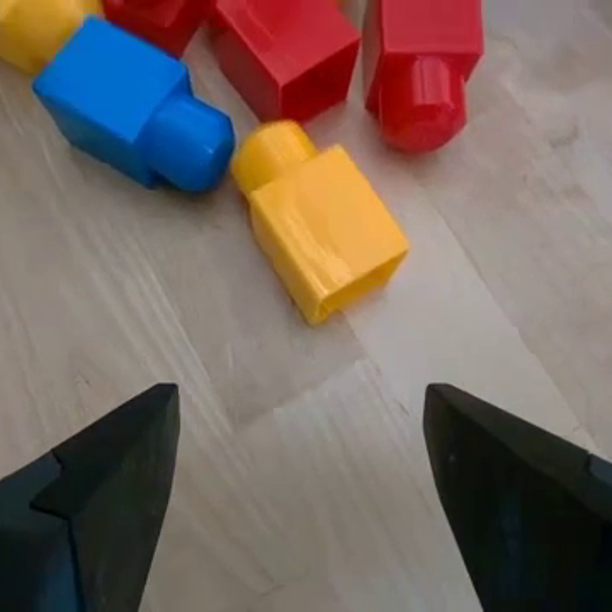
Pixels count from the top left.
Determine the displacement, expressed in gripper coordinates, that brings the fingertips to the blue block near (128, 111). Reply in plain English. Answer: It's 4.7 cm left, 5.4 cm up and 7.9 cm forward in the gripper's frame.
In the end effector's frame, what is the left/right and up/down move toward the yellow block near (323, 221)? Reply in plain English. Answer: Shift 1.0 cm right and 2.5 cm up.
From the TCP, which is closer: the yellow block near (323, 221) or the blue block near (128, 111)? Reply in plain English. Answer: I'd say the yellow block.
